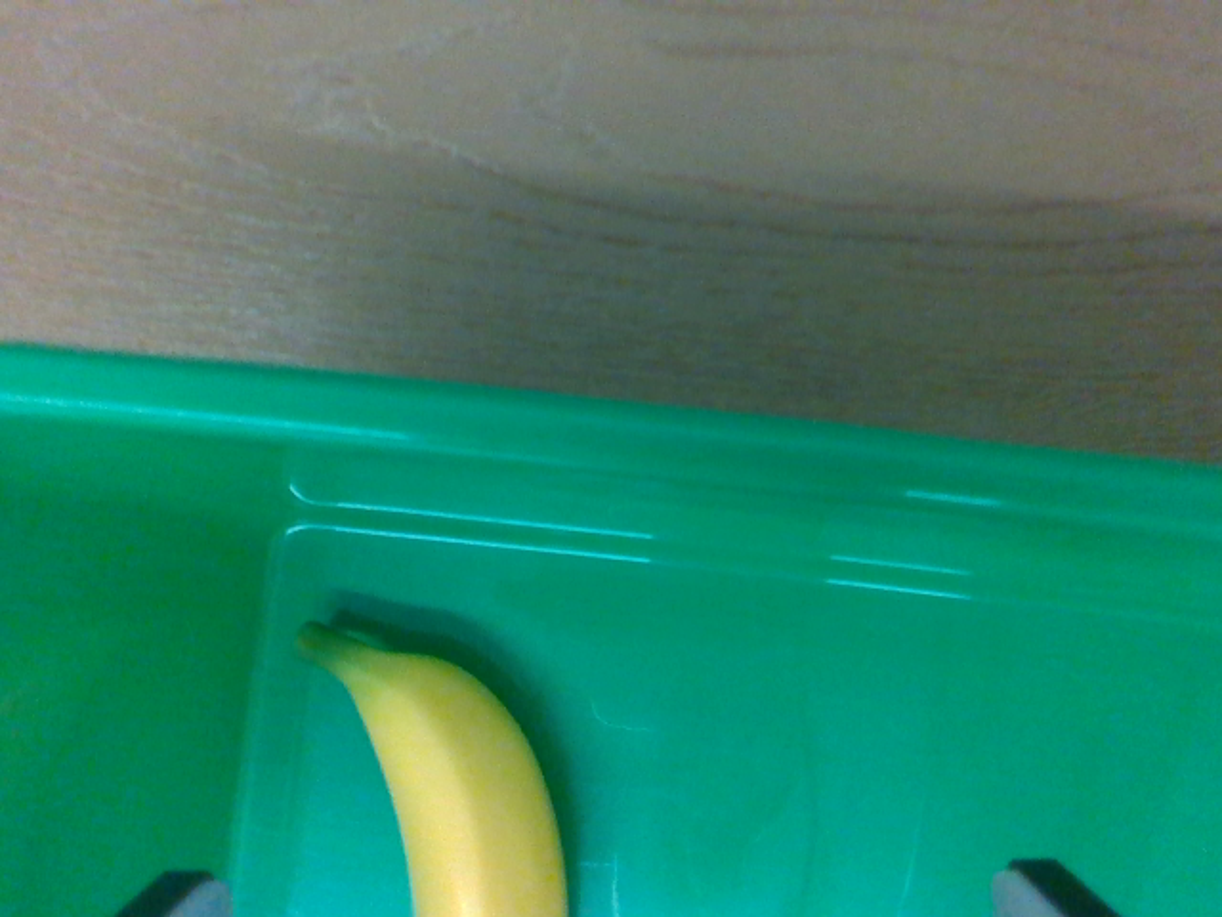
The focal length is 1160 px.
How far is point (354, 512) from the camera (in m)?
0.318
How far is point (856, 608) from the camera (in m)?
0.318
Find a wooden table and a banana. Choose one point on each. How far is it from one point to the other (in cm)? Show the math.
Wooden table: at (611, 193), depth ≈ 32.3 cm
Banana: at (468, 784), depth ≈ 28.8 cm
Difference across the image ≈ 15.8 cm
Depth difference = 32.3 - 28.8 = 3.5 cm
Straight-line distance = √(difference across the image² + depth difference²) = √(15.8² + 3.5²) = 16.2 cm
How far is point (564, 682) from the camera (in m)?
0.320
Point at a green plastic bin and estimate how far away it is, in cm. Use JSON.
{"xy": [764, 469], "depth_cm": 19.0}
